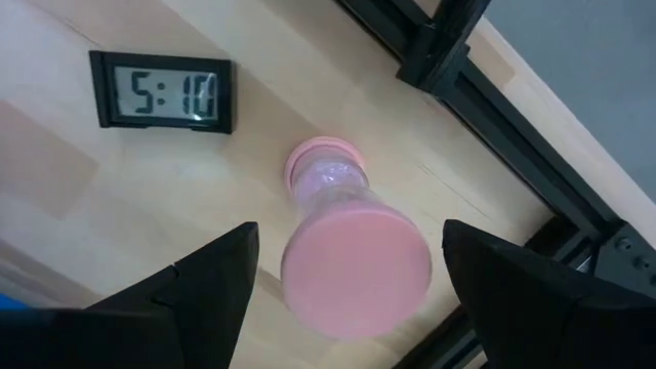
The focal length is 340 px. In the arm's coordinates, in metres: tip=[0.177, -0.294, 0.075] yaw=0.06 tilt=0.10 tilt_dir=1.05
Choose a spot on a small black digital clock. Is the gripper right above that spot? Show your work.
Small black digital clock: pixel (165, 93)
Where the gripper would land: (358, 238)
Gap right in the picture ≈ -0.084 m
Gap up in the picture ≈ 0.044 m
Picture right, in the arm's axes = (cos(yaw), sin(yaw)) = (cos(0.06), sin(0.06)) = (0.998, 0.060)
Picture up, in the arm's axes = (-sin(yaw), cos(yaw)) = (-0.060, 0.998)
Move = gap right × picture right + gap up × picture up = -0.084 × (0.998, 0.060) + 0.044 × (-0.060, 0.998) = (-0.086, 0.039) m
Target = tip + move = (0.177, -0.294) + (-0.086, 0.039) = (0.091, -0.255) m
Distance to move = √((-0.086)² + 0.039²) = 0.094 m
Lined up (within 0.02 m)? 0.094 ≥ 0.02, so no
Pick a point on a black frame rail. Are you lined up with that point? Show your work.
Black frame rail: pixel (492, 134)
Where the gripper would land: (358, 238)
Gap right in the picture ≈ 0.081 m
Gap up in the picture ≈ 0.023 m
Picture right, in the arm's axes = (cos(yaw), sin(yaw)) = (cos(0.06), sin(0.06)) = (0.998, 0.060)
Picture up, in the arm's axes = (-sin(yaw), cos(yaw)) = (-0.060, 0.998)
Move = gap right × picture right + gap up × picture up = 0.081 × (0.998, 0.060) + 0.023 × (-0.060, 0.998) = (0.079, 0.028) m
Target = tip + move = (0.177, -0.294) + (0.079, 0.028) = (0.256, -0.266) m
Distance to move = √(0.079² + 0.028²) = 0.084 m
Lined up (within 0.02 m)? 0.084 ≥ 0.02, so no
